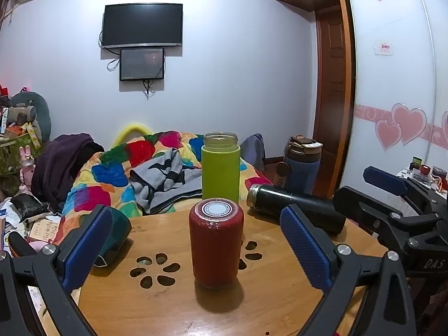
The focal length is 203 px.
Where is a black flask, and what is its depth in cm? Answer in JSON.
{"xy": [275, 199], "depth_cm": 37.1}
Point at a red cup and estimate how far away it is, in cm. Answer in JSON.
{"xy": [216, 244], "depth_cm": 19.5}
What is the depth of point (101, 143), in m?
1.85
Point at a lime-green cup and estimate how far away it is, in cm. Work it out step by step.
Position in the image: (221, 166)
Endpoints: (201, 168), (240, 168)
Span in pixels = 240 − 201 = 39 px
Physical span ≈ 6.0 cm
Depth = focal length × physical span / span in pixels = 203 × 6.0 / 39 = 31.2 cm
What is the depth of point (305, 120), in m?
2.45
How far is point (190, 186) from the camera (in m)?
0.68
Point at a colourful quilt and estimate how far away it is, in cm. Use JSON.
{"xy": [118, 173], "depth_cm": 84.5}
